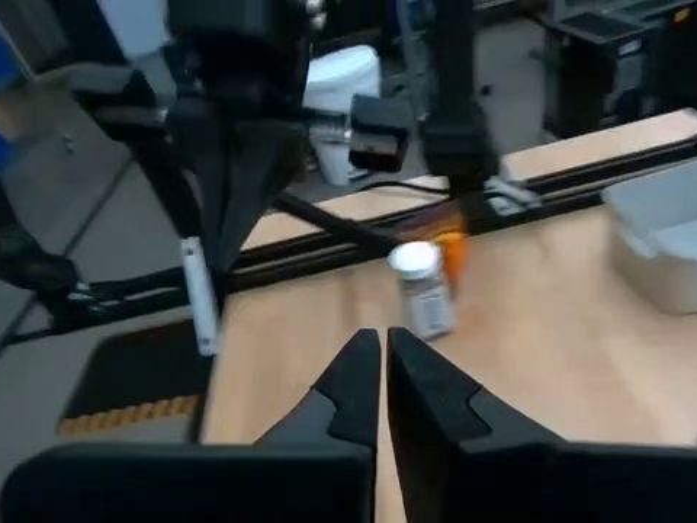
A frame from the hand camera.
Question: Exercise: find the lateral displacement from the fingertips to the white-capped jar at (x=414, y=259).
[A] right: 67 millimetres
[B] left: 67 millimetres
Answer: A

Question: Teleop check — nudging the hand 490 millimetres forward, would it still be short of the white-capped jar at (x=414, y=259)?
[A] No
[B] Yes
Answer: A

